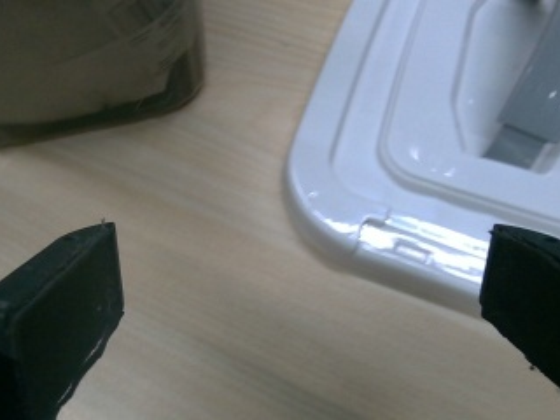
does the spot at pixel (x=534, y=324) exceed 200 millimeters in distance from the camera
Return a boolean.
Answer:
False
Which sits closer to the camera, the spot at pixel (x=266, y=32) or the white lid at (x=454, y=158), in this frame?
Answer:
white lid at (x=454, y=158)
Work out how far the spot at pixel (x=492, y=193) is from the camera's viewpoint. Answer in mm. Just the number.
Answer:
153
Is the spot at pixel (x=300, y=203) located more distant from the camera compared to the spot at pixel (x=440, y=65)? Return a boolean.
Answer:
False
